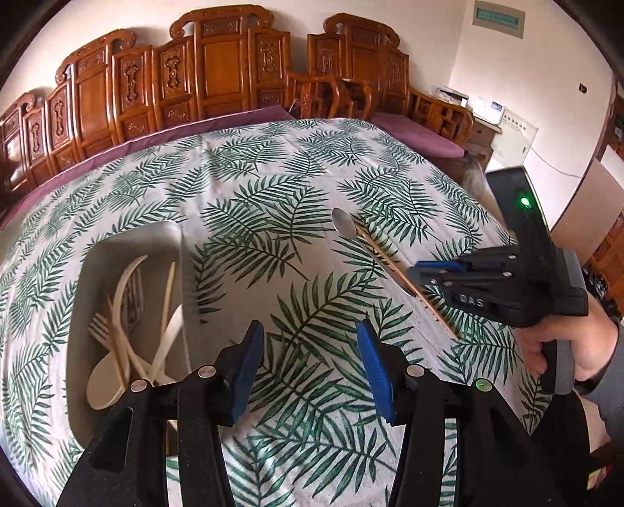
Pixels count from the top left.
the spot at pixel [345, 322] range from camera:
21.7 centimeters.
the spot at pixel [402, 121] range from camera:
106.4 centimeters.
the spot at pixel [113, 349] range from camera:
14.6 centimeters.
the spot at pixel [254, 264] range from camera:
25.1 centimeters.
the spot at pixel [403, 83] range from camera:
114.2 centimeters.
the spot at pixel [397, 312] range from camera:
22.7 centimeters.
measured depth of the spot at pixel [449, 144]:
96.0 centimeters.
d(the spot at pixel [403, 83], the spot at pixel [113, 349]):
178.0 centimeters.
